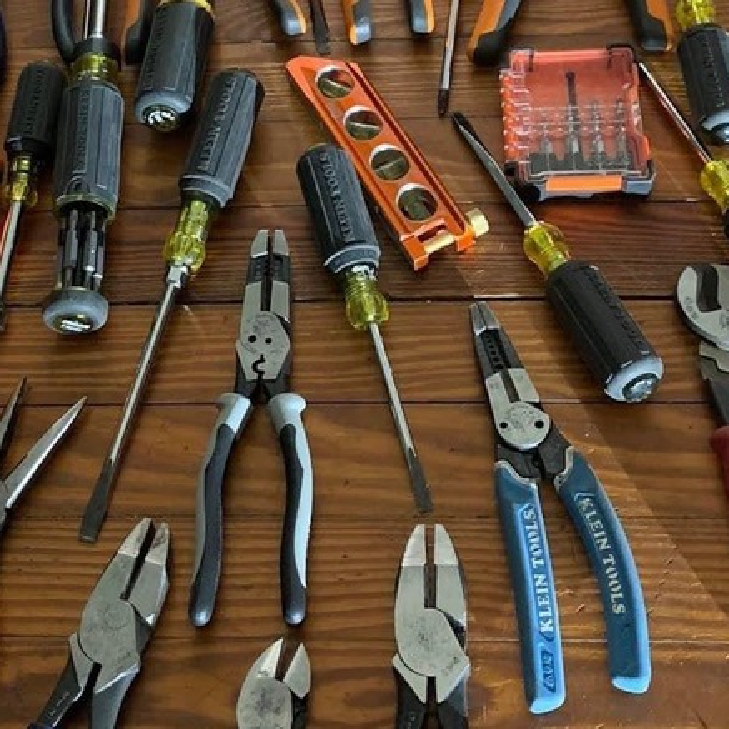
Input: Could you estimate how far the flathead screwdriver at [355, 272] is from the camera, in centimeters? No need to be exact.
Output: 81 centimeters.
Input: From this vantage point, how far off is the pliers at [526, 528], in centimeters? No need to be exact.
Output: 76 centimeters.
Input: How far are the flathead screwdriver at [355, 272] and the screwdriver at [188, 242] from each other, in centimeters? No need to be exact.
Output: 8 centimeters.
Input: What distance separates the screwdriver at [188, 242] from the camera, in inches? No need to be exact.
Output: 32 inches.
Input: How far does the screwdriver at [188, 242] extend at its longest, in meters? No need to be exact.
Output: 0.24 meters.
